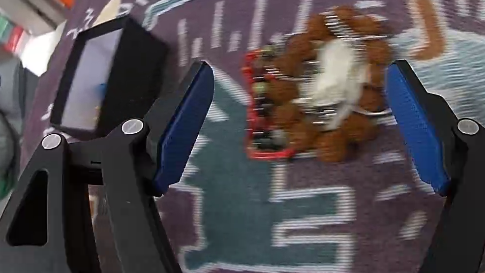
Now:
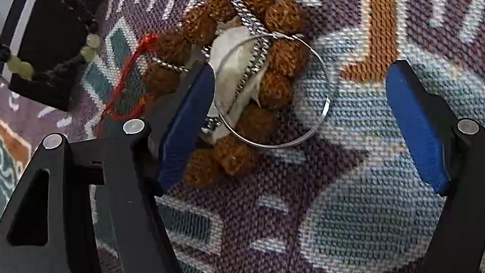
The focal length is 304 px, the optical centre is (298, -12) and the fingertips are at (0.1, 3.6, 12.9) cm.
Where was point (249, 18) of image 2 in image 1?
[347, 31]
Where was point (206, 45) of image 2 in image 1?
[307, 58]
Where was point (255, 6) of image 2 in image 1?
[349, 22]
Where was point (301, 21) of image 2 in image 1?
[381, 28]
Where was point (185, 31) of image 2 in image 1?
[287, 53]
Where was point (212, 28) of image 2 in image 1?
[309, 47]
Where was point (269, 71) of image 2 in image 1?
[372, 62]
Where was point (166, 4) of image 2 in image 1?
[250, 43]
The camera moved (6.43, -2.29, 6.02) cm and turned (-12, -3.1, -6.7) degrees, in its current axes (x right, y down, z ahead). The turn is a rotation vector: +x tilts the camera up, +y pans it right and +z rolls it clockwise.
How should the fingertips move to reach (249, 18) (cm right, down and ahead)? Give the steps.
In image 1: (347, 31)
Lens distortion: small
With the camera's turn undone = (347, 31) rotated by (12, 3.1, 6.7) degrees = (362, -26)
Shift in x = 362 − 249 = 113 px
Pixels from centre = 362 − 298 = 64 px
Depth = (focal length × move right − pixels from centre × move ahead) ÷ shift = (304 × 6.43 − 64 × 6.02) ÷ 113 = (1954.72 − 385.28) ÷ 113 = 1569.44 ÷ 113 = 13.9 cm
Right of the camera = (x − centre x) × depth ÷ focal length = (249 − 298) × 13.9 ÷ 304 = -2.2 cm
Down from the camera = (y − centre y) × depth ÷ focal length = (18 − (-12)) × 13.9 ÷ 304 = 1.4 cm
Offset = (right, down, depth) − fingertips = (-2.2, 1.4, 13.9) − (0.1, 3.6, 12.9) = (-2.3, -2.2, 1.0) cm
Between the fingers? no
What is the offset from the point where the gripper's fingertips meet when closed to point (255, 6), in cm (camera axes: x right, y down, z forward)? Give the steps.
In image 1: (349, 22)
Lens distortion: small
With the camera's turn undone = (349, 22) rotated by (12, 3.1, 6.7) degrees = (365, -35)
Shift in x = 365 − 255 = 110 px
Pixels from centre = 365 − 298 = 67 px
Depth = (focal length × move right − pixels from centre × move ahead) ÷ shift = (304 × 6.43 − 67 × 6.02) ÷ 110 = (1954.72 − 403.34) ÷ 110 = 1551.38 ÷ 110 = 14.1 cm
Right of the camera = (x − centre x) × depth ÷ focal length = (255 − 298) × 14.1 ÷ 304 = -2.0 cm
Down from the camera = (y − centre y) × depth ÷ focal length = (6 − (-12)) × 14.1 ÷ 304 = 0.8 cm
Offset = (right, down, depth) − fingertips = (-2.0, 0.8, 14.1) − (0.1, 3.6, 12.9) = (-2.1, -2.8, 1.2) cm
Between the fingers? no
